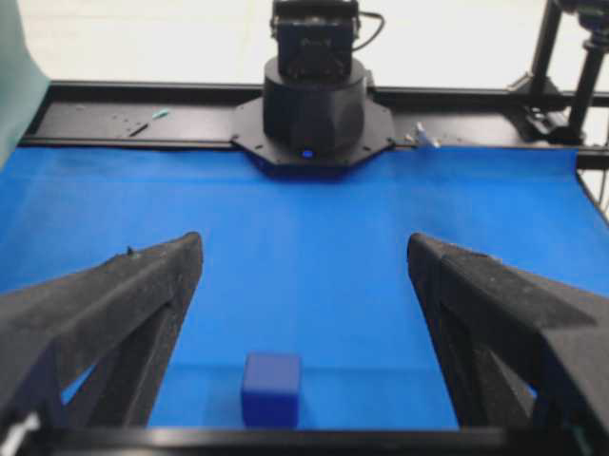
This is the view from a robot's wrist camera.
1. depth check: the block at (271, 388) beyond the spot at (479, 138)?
No.
